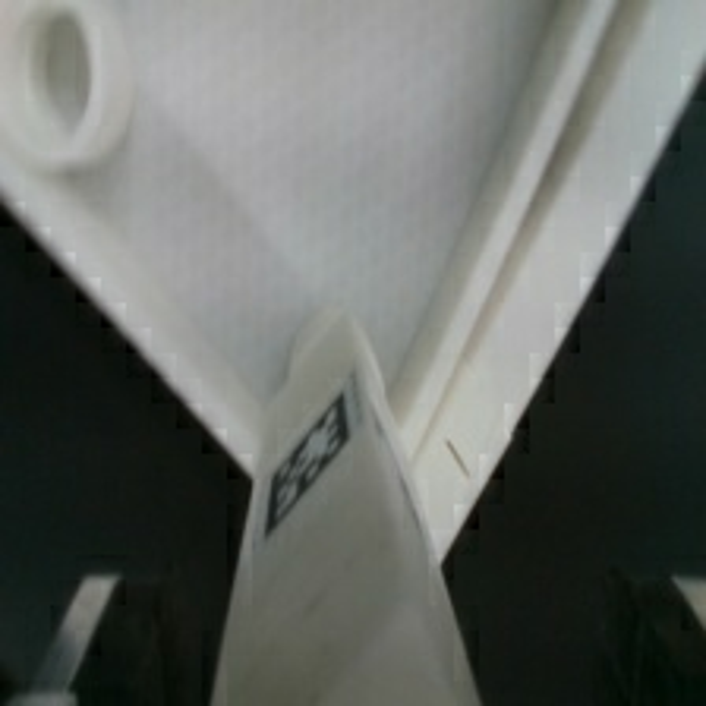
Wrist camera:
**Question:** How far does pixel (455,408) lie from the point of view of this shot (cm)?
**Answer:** 16.3

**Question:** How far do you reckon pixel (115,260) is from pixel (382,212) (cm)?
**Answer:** 8.9

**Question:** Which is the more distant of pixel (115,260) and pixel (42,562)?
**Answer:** pixel (42,562)

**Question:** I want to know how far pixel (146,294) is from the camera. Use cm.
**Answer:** 16.2

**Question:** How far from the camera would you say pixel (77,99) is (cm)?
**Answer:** 16.3

